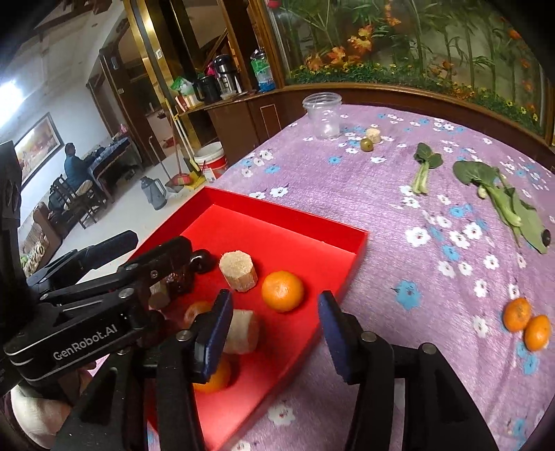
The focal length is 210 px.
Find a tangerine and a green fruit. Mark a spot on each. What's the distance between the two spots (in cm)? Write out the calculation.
Tangerine: at (282, 291), depth ≈ 16.4 cm
Green fruit: at (366, 144), depth ≈ 31.2 cm
Offset across the image ≈ 25.2 cm
Depth offset = 31.2 - 16.4 = 14.8 cm
Straight-line distance = √(offset across the image² + depth offset²) = √(25.2² + 14.8²) = 29.2 cm
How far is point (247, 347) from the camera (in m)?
0.140
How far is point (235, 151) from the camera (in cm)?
159.2
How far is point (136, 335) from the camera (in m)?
0.073
